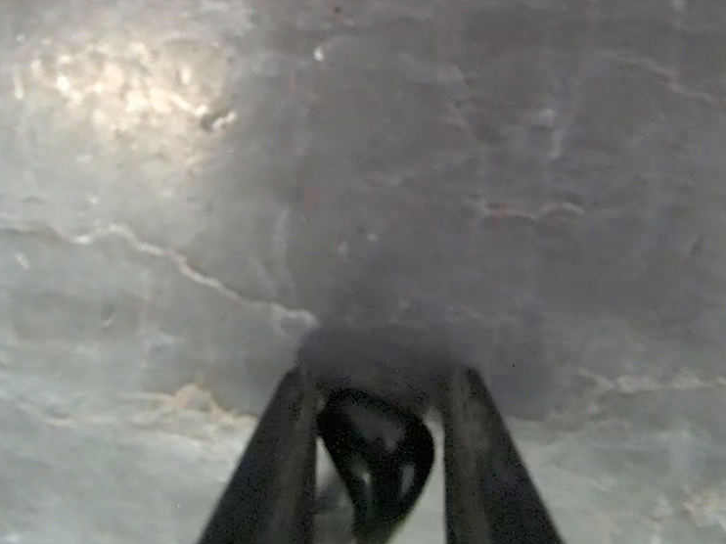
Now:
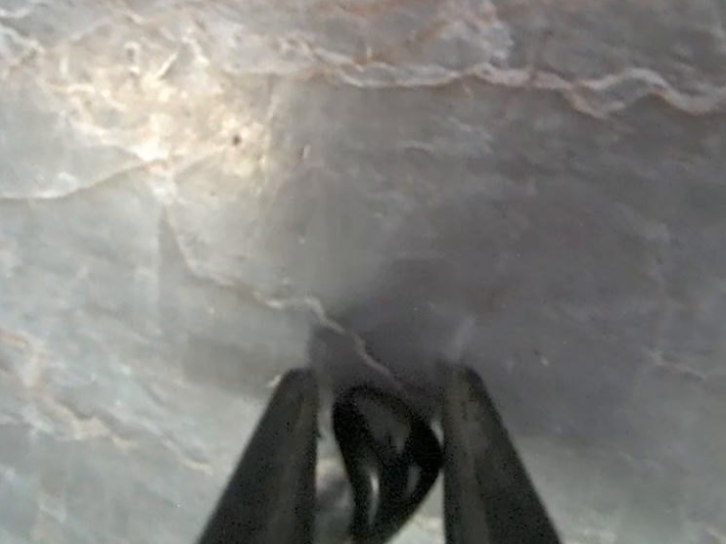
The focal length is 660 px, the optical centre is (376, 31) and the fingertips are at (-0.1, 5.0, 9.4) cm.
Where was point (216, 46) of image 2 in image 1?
out of view
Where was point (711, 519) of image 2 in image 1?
[579, 360]
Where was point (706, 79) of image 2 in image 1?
out of view
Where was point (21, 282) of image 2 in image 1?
out of view
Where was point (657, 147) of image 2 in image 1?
out of view
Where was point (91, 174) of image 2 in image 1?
out of view
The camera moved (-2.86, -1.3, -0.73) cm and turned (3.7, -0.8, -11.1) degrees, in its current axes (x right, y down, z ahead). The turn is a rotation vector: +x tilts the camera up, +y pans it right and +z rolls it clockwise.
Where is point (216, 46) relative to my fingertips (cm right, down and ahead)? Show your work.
Same point in image 1: out of view, so can't triangulate
Depth ≈ 8.7 cm
Right of the camera = (x - centre x) · depth / focal length = (216 - 376) · 8.7 / 660 = -2.1 cm
Down from the camera = (y - centre y) · depth / focal length = (46 - 31) · 8.7 / 660 = 0.2 cm
Offset = (right, down, depth) - fingertips = (-2.1, 0.2, 8.7) - (-0.1, 5.0, 9.4) = (-2.0, -4.8, -0.7) cm
If I closed now, would that point be between the fingertips? no
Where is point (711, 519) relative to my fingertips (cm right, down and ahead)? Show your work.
Same point in image 1: (579, 360)
Lens distortion: small
Corrected for the turn = (579, 360) rotated by (-3.7, 0.8, 11.1) degrees = (523, 452)
Parallax in x = 523 - 711 = -188 px
Pixels from centre = 523 - 376 = 147 px
Depth = (focal length · move right - pixels from centre · move ahead) / parallax = (660 · (-2.86) - 147 · (-0.73)) / (-188) = (-1887.6 - (-107.31)) / (-188) = -1780.29 / (-188) = 9.5 cm
Right of the camera ≈ 4.8 cm
Down from the camera ≈ 6.6 cm
Offset = (right, down, depth) - fingertips = (4.8, 6.6, 9.5) - (-0.1, 5.0, 9.4) = (4.9, 1.6, 0.1) cm
If I closed now, would that point be between the fingertips? maybe
